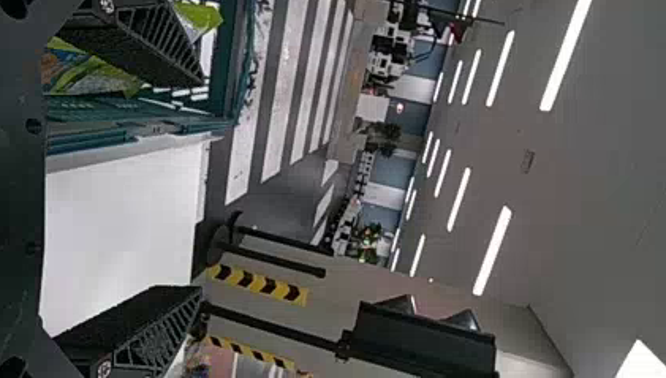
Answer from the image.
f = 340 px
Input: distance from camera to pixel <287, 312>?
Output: 2.67 m.
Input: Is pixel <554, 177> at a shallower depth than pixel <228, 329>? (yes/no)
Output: No.
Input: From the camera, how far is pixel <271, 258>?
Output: 2.56 m.
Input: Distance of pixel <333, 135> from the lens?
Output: 6.80 m.
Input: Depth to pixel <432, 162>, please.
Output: 10.74 m.
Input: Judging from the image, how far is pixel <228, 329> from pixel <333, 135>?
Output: 4.67 m.
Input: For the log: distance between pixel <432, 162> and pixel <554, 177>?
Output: 7.63 m.
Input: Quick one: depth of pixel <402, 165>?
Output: 16.20 m.
